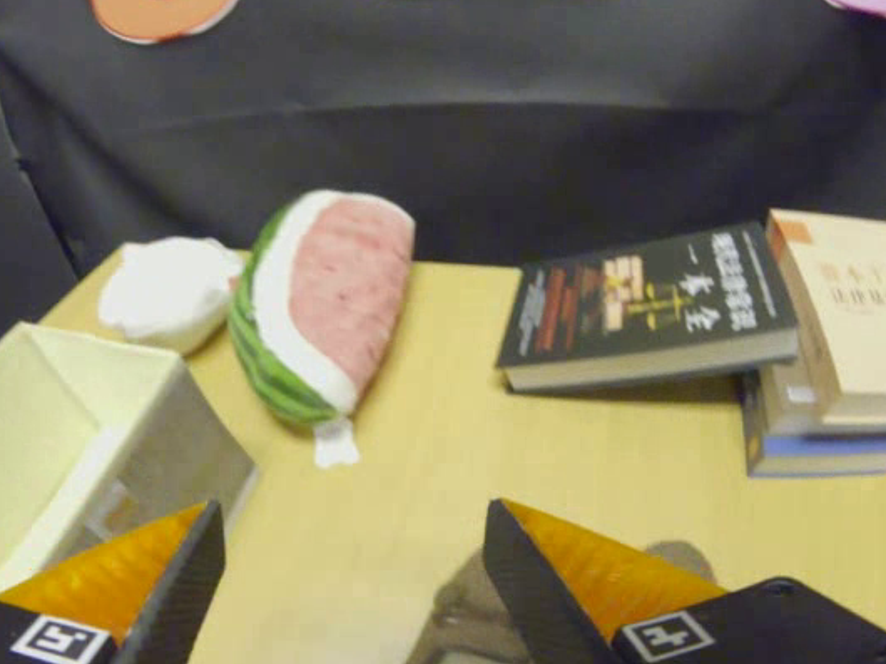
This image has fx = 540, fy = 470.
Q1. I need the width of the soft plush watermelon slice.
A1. 0.145 metres

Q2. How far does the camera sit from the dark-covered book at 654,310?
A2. 0.414 metres

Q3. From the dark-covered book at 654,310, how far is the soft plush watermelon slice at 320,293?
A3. 0.288 metres

